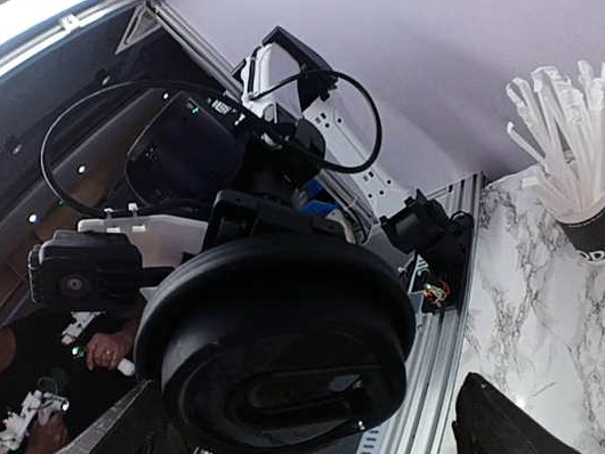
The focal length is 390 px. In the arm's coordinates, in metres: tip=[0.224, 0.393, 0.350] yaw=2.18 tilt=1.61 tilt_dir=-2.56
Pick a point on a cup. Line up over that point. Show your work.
Cup: pixel (593, 229)
Going straight down, the gripper lands at: (312, 404)
Gap right in the image: about 0.184 m
Gap up in the image: about 0.247 m
Image right, in the arm's axes = (cos(yaw), sin(yaw)) = (cos(2.18), sin(2.18)) = (-0.572, 0.820)
Image up, in the arm's axes = (-sin(yaw), cos(yaw)) = (-0.820, -0.572)
Move = gap right * image right + gap up * image up = 0.184 * (-0.572, 0.820) + 0.247 * (-0.820, -0.572) = (-0.308, 0.010) m
Target = tip + move = (0.224, 0.393) + (-0.308, 0.010) = (-0.084, 0.403) m
Distance to move = sqrt((-0.308)^2 + 0.010^2) = 0.308 m
Lined up already (within 0.02 m)? 0.308 >= 0.02, so no
